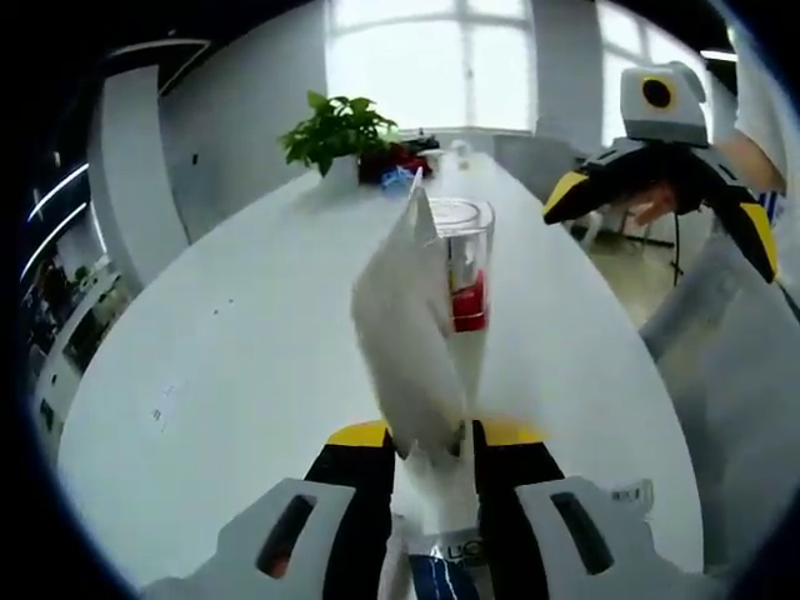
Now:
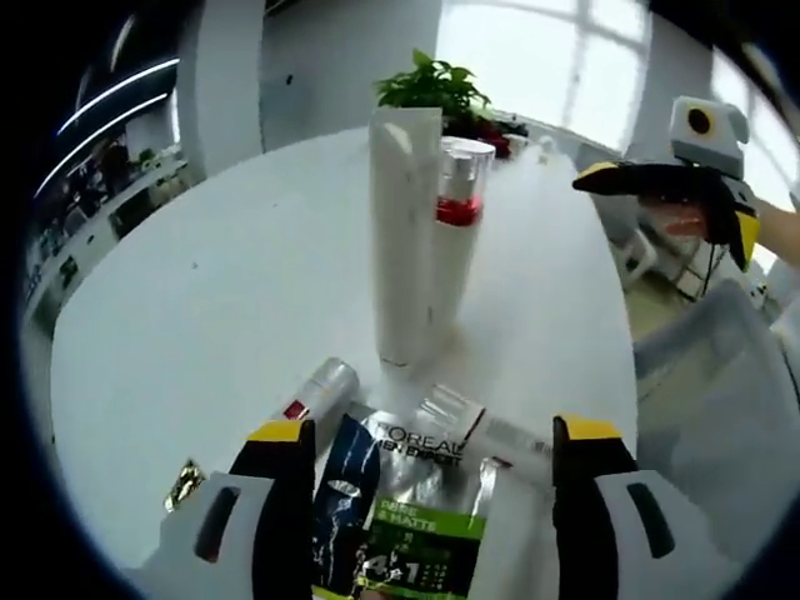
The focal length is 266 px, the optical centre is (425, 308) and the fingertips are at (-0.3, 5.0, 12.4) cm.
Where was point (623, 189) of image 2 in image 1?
[597, 198]
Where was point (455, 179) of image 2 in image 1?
[454, 266]
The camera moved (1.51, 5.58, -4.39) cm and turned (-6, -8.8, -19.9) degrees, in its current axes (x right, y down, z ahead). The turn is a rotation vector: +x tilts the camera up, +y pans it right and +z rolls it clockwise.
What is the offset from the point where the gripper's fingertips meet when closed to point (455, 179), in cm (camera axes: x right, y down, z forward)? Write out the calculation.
Match in image 1: (454, 266)
Lens distortion: too large to triangulate
Estimated depth: about 14.1 cm
Right of the camera: about 1.8 cm
Down from the camera: about -7.5 cm
Offset = (right, down, depth) - fingertips = (1.8, -7.5, 14.1) - (-0.3, 5.0, 12.4) = (2.1, -12.5, 1.7) cm
Is that point where the fingertips would close? no
